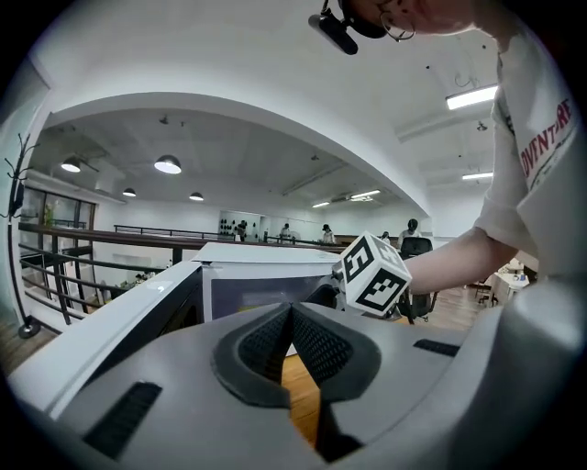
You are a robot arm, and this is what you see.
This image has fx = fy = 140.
Estimate depth: the point at (293, 207).
1: 245 cm
2: 601 cm
3: 383 cm
2
Let me check the distance from the point at (354, 151) to the point at (342, 293).
1: 177 cm
2: 379 cm
1
What depth would a depth sensor at the camera report for the point at (365, 251)?
1: 5 cm
2: 8 cm
3: 17 cm
4: 11 cm
3
Distance of the point at (342, 293) from the lens?
1: 10 cm
2: 21 cm
2
